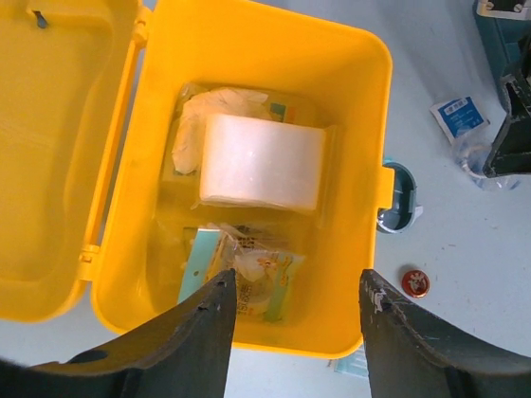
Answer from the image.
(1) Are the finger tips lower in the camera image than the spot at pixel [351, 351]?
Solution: No.
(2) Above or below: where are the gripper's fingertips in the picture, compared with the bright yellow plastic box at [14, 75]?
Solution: The gripper's fingertips appear below the bright yellow plastic box at [14, 75] in the picture.
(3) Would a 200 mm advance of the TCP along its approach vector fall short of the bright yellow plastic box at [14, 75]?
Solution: no
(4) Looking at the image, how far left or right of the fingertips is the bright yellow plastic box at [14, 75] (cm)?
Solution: 18.7 cm to the left or so.
